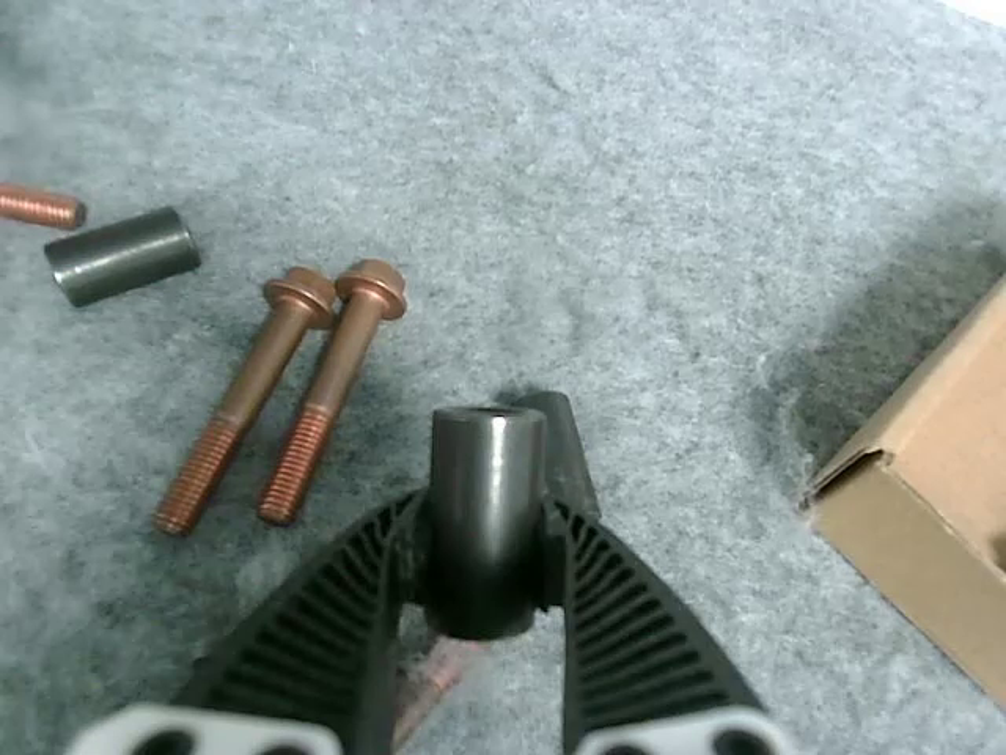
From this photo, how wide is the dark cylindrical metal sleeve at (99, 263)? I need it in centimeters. 1.6 cm.
